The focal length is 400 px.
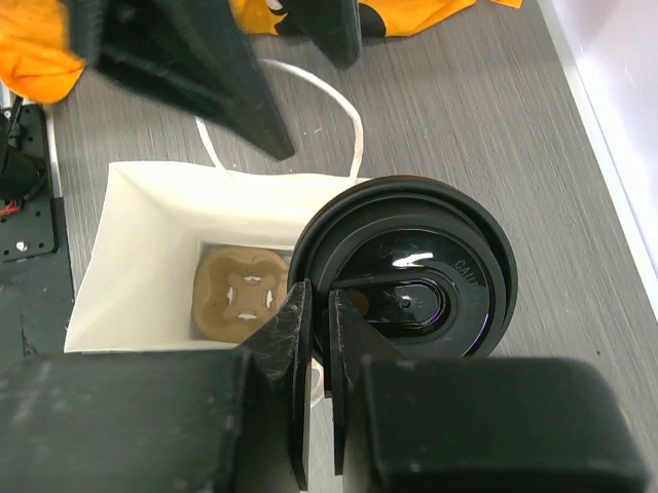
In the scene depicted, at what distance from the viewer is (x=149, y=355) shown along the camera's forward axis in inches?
1.35

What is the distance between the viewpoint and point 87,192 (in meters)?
0.504

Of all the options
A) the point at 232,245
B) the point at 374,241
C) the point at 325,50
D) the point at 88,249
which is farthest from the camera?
the point at 88,249

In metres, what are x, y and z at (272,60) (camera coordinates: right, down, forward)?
(-0.080, -0.257, 0.553)

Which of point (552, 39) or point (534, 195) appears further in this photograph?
point (552, 39)

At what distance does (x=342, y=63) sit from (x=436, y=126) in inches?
15.21

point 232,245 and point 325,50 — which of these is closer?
point 325,50

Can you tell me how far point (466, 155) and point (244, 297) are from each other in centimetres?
34.6

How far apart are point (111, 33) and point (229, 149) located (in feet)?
1.362

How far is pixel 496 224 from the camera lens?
14.6 cm

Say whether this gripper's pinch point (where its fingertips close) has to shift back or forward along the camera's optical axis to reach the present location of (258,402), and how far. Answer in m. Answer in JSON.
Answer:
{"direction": "back", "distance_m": 0.104}

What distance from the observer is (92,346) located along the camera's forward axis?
230mm

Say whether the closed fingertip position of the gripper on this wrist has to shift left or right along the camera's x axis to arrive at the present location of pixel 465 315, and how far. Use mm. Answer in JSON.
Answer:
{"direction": "right", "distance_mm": 51}

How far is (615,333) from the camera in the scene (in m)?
0.506

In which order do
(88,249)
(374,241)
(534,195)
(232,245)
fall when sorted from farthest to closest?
1. (534,195)
2. (88,249)
3. (232,245)
4. (374,241)

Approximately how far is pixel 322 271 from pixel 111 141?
0.495 metres

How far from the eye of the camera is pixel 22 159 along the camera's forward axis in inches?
18.21

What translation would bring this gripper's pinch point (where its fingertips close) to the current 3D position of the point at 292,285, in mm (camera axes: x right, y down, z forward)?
(-12, -3, 2)

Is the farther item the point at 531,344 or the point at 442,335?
the point at 531,344

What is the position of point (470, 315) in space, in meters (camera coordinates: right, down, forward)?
(0.050, 0.025, 0.143)

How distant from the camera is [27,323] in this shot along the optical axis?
18.43 inches

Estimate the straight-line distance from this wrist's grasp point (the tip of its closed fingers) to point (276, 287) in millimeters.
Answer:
351

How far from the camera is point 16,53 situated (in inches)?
20.05

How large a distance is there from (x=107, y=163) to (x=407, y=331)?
0.502 m

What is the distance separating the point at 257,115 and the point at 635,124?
23.21 inches

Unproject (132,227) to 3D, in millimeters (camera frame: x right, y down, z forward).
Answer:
(-131, -12, 264)

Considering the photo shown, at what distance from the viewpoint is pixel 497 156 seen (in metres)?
0.544
